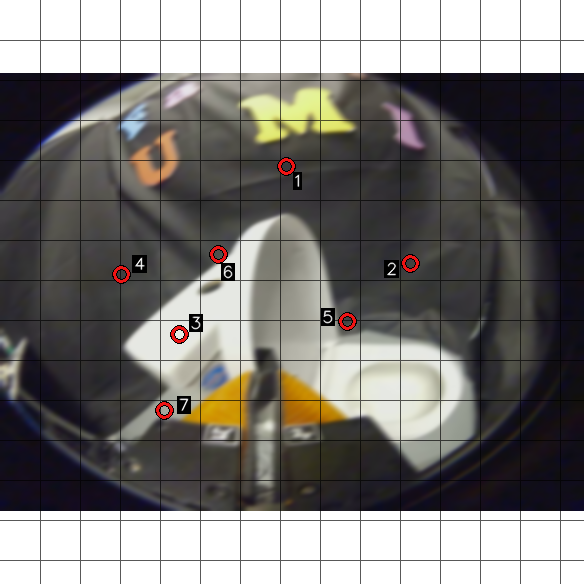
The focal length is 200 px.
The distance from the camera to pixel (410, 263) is 86.1 centimeters.
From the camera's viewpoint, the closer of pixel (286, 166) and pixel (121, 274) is pixel (286, 166).
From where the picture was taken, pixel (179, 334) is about 19.6 centimeters away.
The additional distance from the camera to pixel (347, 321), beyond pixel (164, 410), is 62.4 centimeters.
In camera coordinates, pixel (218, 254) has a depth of 102.7 centimeters.
